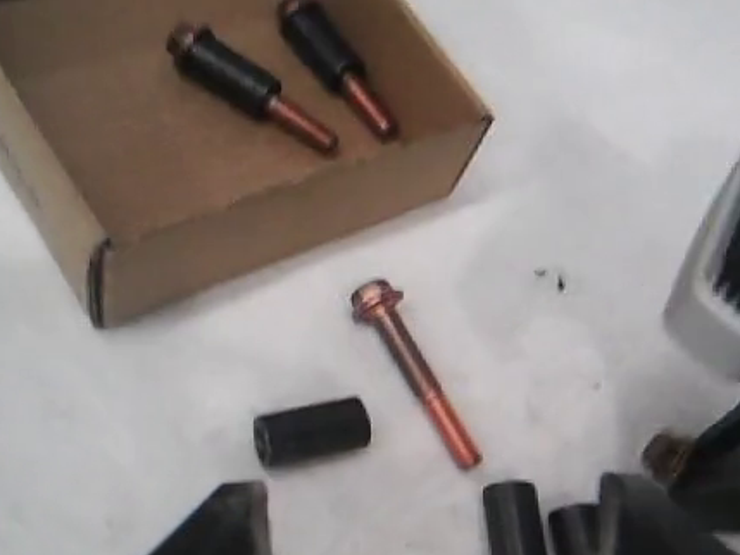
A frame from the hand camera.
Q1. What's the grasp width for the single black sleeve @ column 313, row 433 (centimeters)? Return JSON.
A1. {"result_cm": 1.7}

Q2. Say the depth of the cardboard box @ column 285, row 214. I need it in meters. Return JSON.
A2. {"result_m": 0.267}

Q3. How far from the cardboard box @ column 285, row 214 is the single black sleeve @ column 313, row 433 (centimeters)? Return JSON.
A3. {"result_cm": 6.9}

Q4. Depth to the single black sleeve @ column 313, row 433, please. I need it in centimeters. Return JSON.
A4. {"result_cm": 25.6}

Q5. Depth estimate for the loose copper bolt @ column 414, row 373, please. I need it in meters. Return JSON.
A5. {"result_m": 0.285}

